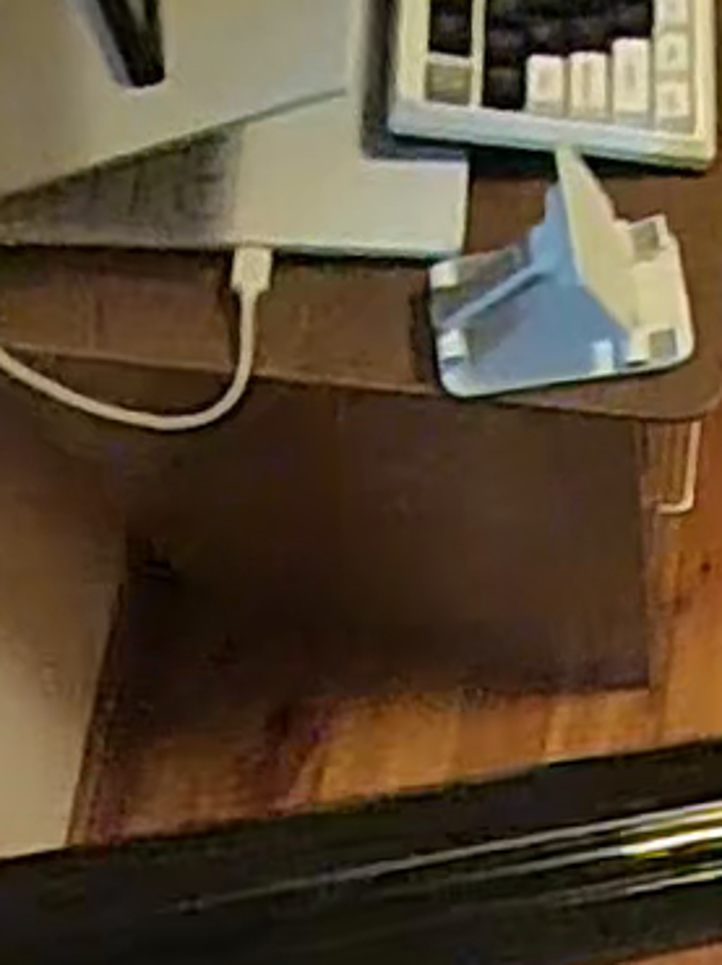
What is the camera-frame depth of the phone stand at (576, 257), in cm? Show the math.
Opposite edges: (427, 288), (687, 288)
Real size parallel to the image plane ≈ 10.8 cm
Size in pixels = 687 − 427 = 260 px
Focal length ≈ 1710 px
Distance = focal length × real size ÷ size in pixels = 1710 × 10.8 ÷ 260 = 71.0 cm
